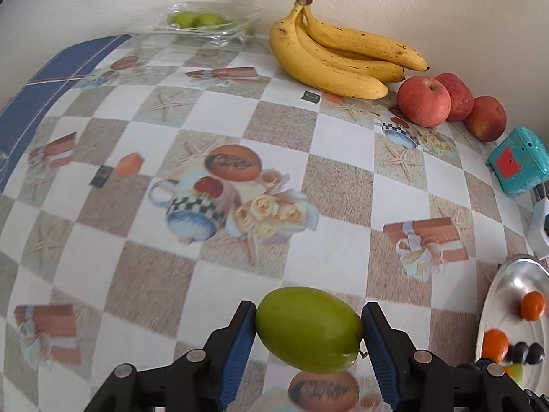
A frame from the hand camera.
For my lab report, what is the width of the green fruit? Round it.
4 cm
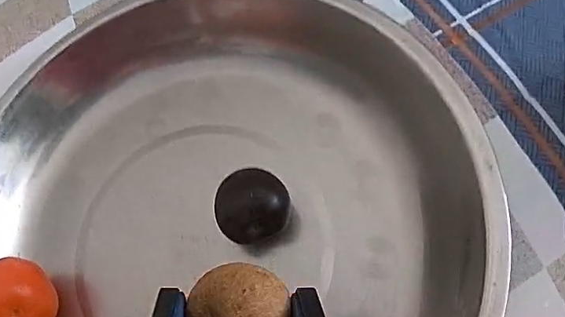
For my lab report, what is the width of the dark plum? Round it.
3 cm
